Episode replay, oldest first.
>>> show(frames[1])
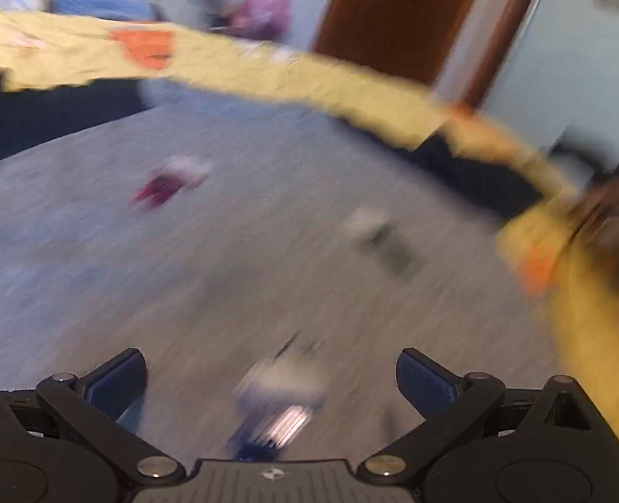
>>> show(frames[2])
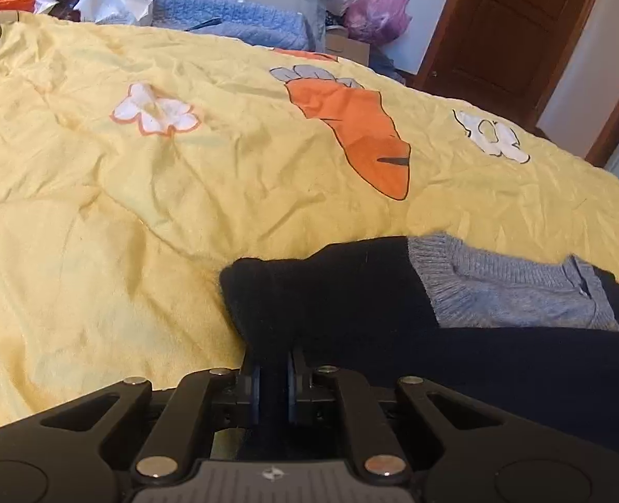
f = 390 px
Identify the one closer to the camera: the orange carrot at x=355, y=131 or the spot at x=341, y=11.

The orange carrot at x=355, y=131

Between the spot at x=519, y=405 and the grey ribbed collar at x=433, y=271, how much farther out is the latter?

5.3cm

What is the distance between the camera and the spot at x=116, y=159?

19.6cm

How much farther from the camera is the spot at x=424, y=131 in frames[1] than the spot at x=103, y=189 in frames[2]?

34.8cm

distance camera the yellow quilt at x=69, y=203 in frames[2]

16.9cm

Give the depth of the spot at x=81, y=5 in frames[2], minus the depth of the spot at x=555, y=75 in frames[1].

-63.7cm

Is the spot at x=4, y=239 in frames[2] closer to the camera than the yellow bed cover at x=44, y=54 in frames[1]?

Yes

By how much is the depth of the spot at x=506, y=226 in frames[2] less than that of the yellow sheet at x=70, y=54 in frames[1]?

6.2cm

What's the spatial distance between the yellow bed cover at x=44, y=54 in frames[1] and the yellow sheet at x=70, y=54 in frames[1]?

3.2cm

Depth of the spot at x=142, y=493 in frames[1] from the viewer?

4.8cm

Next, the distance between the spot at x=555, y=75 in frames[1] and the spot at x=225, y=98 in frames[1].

118.3cm

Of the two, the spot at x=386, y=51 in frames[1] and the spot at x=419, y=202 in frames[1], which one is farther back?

The spot at x=386, y=51 in frames[1]

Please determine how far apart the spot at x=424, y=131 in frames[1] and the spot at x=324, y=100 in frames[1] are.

16.2cm

